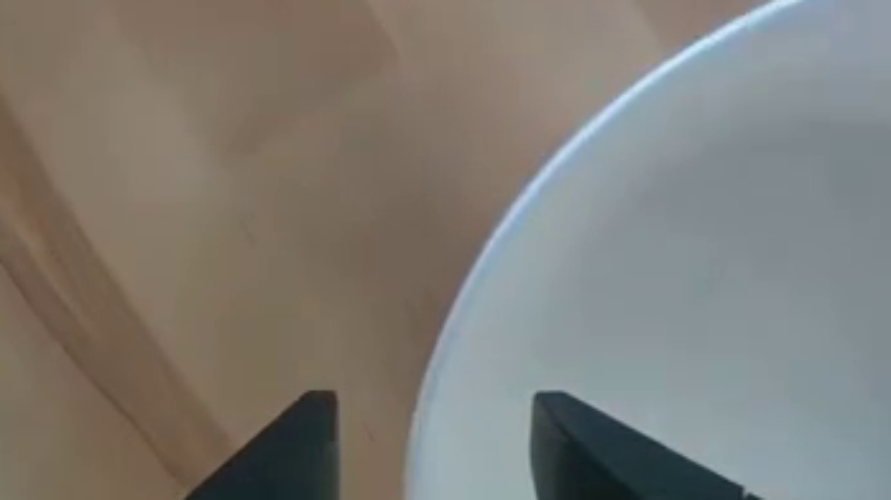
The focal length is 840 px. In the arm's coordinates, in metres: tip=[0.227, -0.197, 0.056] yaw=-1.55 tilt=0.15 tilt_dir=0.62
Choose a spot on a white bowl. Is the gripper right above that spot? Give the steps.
White bowl: pixel (843, 258)
Where the gripper would land: (456, 353)
Gap right in the picture ≈ 0.074 m
Gap up in the picture ≈ 0.011 m
Picture right, in the arm's axes = (cos(yaw), sin(yaw)) = (cos(-1.55), sin(-1.55)) = (0.021, -1.000)
Picture up, in the arm's axes = (-sin(yaw), cos(yaw)) = (1.000, 0.021)
Move = gap right × picture right + gap up × picture up = 0.074 × (0.021, -1.000) + 0.011 × (1.000, 0.021) = (0.013, -0.074) m
New position = tip + move = (0.227, -0.197) + (0.013, -0.074) = (0.240, -0.271) m
Distance to move = √(0.013² + (-0.074)²) = 0.075 m
Lined up (within 0.02 m)? 0.075 ≥ 0.02, so no
